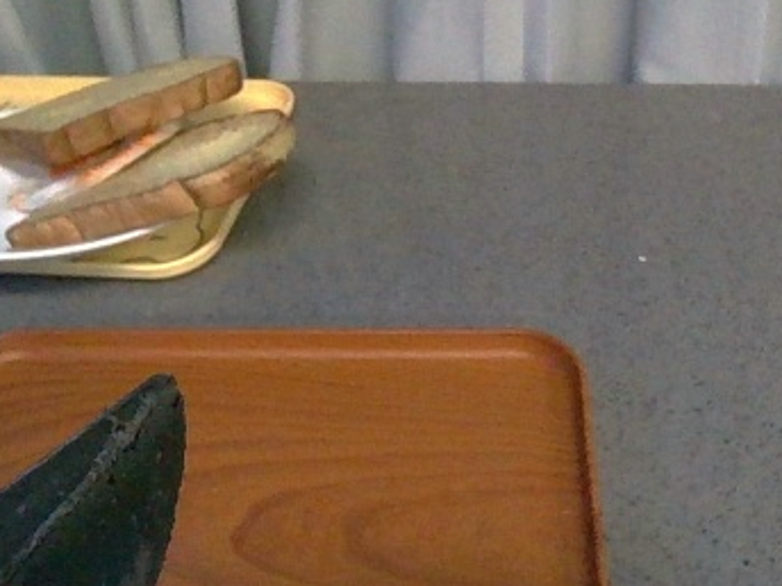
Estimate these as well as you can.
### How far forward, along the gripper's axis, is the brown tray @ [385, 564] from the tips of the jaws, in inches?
6.2

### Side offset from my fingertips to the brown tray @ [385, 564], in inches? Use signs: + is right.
-1.9

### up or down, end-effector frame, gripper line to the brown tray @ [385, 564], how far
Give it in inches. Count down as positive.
+8.9

